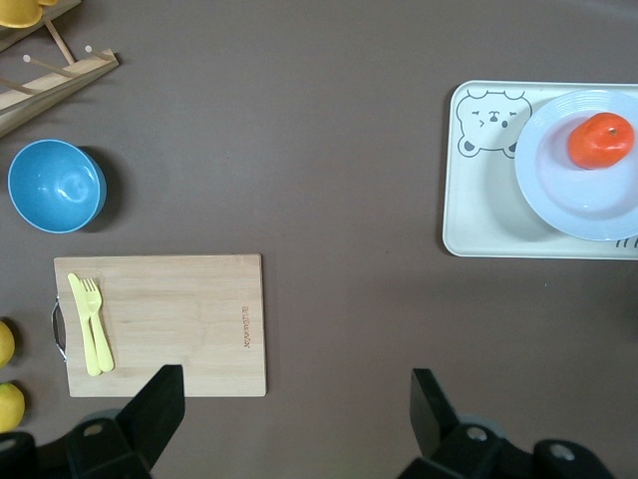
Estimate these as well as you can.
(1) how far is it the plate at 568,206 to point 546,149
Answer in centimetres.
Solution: 9.7 centimetres.
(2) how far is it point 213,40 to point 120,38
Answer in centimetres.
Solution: 14.2 centimetres.
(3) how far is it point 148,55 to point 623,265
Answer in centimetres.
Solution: 81.6 centimetres.
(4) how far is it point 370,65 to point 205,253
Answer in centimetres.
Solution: 38.7 centimetres.
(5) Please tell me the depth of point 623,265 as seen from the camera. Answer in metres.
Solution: 0.617 metres.
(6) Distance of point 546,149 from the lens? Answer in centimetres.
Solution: 59.4 centimetres.
